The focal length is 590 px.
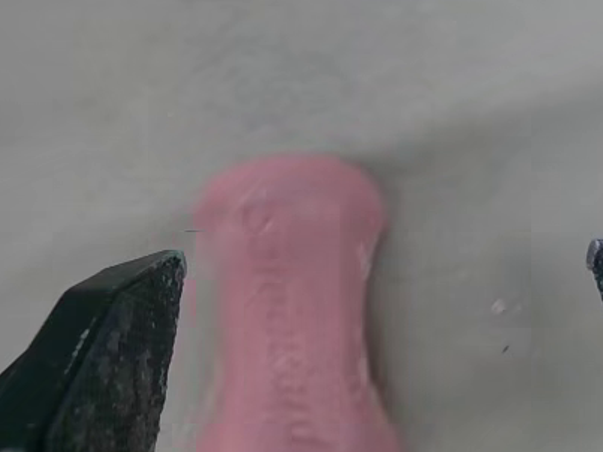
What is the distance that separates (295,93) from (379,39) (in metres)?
0.03

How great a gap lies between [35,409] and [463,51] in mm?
148

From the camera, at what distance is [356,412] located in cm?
12.7

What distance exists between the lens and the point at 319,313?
131 millimetres

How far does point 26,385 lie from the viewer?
63 mm

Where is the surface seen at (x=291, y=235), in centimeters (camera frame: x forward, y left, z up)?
(13.4, 0.2, -0.2)

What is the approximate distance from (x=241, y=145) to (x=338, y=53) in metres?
0.04

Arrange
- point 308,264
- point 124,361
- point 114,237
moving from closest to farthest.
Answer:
point 124,361, point 308,264, point 114,237

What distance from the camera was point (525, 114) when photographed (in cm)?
16.0

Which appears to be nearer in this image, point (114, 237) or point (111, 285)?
point (111, 285)

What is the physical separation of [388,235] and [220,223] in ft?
0.14

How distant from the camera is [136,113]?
0.563 feet

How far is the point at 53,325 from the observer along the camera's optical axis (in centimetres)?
7.0

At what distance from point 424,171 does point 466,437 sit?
0.224 feet

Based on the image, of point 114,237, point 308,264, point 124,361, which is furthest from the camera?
point 114,237

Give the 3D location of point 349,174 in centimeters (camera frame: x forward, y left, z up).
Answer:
(14.0, -1.2, 1.2)

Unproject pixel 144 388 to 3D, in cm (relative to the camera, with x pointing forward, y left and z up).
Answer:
(8.2, 2.1, -2.2)

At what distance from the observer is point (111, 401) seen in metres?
0.07

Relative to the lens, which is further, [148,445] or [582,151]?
[582,151]

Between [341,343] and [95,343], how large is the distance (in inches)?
2.84

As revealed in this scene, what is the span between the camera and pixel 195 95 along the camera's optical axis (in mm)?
172

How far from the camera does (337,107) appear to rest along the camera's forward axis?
167mm

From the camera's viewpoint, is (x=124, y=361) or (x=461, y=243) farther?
(x=461, y=243)
